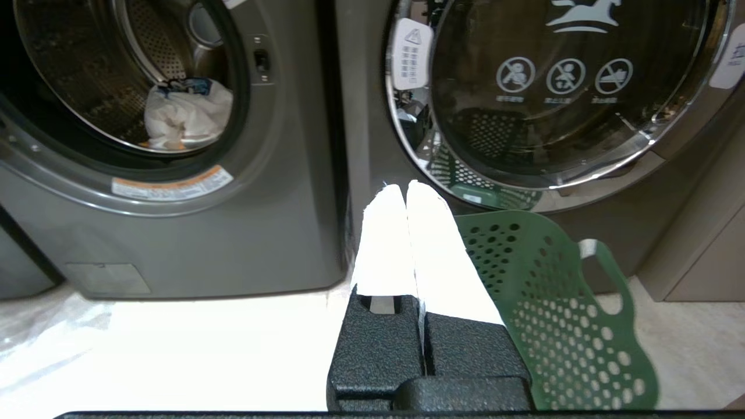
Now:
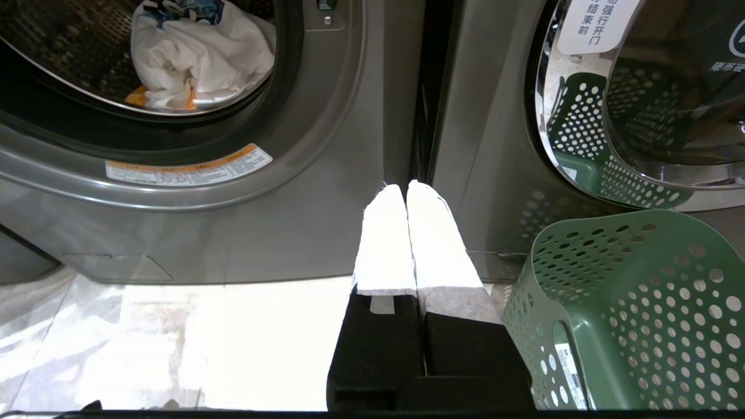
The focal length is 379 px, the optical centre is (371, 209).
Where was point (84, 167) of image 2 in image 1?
[96, 183]
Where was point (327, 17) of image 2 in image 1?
[264, 76]
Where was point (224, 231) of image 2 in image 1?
[195, 240]
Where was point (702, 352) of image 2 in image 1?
[563, 323]
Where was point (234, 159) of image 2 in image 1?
[205, 178]
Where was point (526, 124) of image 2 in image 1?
[394, 140]
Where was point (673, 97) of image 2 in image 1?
[483, 119]
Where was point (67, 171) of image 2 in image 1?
[84, 185]
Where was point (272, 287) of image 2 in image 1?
[234, 303]
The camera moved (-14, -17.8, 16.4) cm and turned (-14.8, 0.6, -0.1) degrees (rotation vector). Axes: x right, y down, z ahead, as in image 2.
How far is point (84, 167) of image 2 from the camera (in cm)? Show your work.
Match in image 1: (96, 183)
Lens distortion: small
With the camera's turn undone = (96, 183) rotated by (14.8, -0.6, 0.1) degrees = (75, 79)
Disparity in y = 79 - 167 = -88 px
Pixels from centre = 79 - 209 = -130 px
Depth = (focal length · move down - pixels from centre · move ahead) / disparity = (379 · (-17.8) - (-130) · 16.4) / (-88) = (-6746.2 - (-2132)) / (-88) = -4614.2 / (-88) = 52.4 cm
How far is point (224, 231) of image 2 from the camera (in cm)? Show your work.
Match in image 1: (195, 240)
Lens distortion: small
With the camera's turn undone = (195, 240) rotated by (14.8, -0.6, 0.1) degrees = (188, 141)
Disparity in y = 141 - 231 = -90 px
Pixels from centre = 141 - 209 = -68 px
Depth = (focal length · move down - pixels from centre · move ahead) / disparity = (379 · (-17.8) - (-68) · 16.4) / (-90) = (-6746.2 - (-1115.2)) / (-90) = -5631 / (-90) = 62.6 cm
